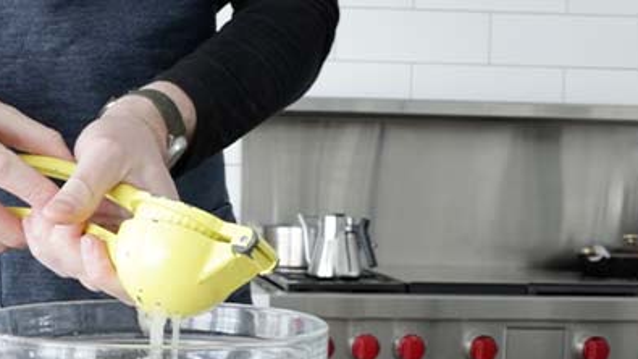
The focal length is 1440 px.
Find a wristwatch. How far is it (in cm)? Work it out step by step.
Pixel: (168, 118)
Endpoints: (134, 91), (188, 146)
Size in pixels = √((188 − 134)² + (146 − 91)²) = 77 px
Actual size ≈ 5.6 cm
Distance = focal length × actual size / size in pixels = 1440 × 5.6 / 77 = 104.7 cm
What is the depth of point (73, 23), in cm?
122.4
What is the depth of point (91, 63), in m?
1.23
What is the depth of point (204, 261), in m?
0.90
